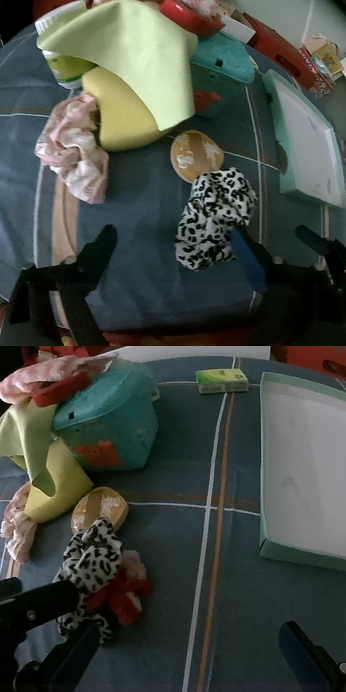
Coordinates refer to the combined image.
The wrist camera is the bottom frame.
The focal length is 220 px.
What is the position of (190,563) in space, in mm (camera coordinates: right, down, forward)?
(12, 30, 145)

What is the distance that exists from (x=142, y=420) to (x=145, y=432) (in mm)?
13

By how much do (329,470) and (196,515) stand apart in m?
0.133

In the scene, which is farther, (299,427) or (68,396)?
(299,427)

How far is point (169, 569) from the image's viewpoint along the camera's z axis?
14.6 cm

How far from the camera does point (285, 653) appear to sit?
0.258ft

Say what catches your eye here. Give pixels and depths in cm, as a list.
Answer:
- teal toy box (110, 427): 15.2 cm
- green packet (222, 381): 22.8 cm
- teal-rimmed white tray (344, 465): 15.6 cm

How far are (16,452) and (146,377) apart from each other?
152 millimetres

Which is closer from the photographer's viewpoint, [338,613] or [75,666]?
[75,666]

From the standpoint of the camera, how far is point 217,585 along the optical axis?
13.4 centimetres

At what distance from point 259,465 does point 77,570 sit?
16.2 cm

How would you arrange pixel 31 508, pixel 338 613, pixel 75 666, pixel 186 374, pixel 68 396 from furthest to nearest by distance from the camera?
pixel 186 374
pixel 31 508
pixel 68 396
pixel 338 613
pixel 75 666

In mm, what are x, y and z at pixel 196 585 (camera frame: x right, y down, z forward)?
(16, 44, 136)

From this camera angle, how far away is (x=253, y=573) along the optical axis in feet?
0.434

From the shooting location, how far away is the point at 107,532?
135 millimetres

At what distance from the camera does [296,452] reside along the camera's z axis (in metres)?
0.172

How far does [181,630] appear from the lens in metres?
0.124

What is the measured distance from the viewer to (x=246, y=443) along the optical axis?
0.620 feet
